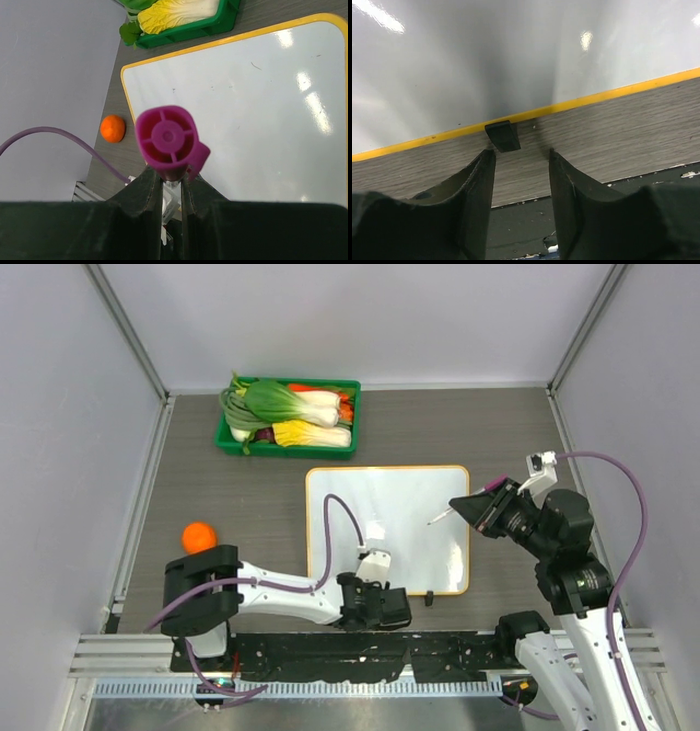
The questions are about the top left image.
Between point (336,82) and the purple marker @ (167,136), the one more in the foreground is the purple marker @ (167,136).
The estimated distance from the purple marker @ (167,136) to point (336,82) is 19.4 cm.
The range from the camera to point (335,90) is 20.1 cm.
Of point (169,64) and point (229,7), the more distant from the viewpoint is point (229,7).
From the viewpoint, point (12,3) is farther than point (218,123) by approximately 42.6 cm.
